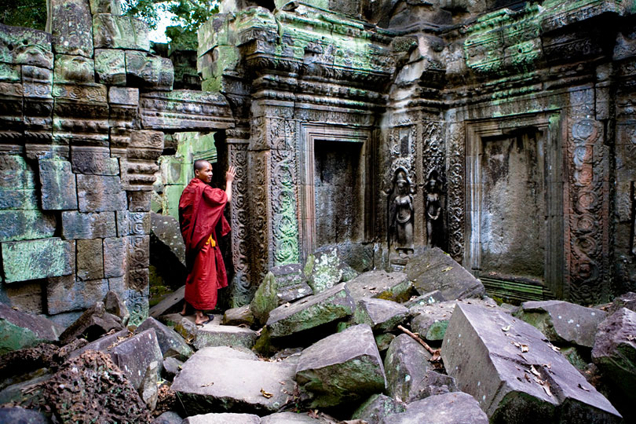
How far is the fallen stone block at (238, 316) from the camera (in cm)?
549.6
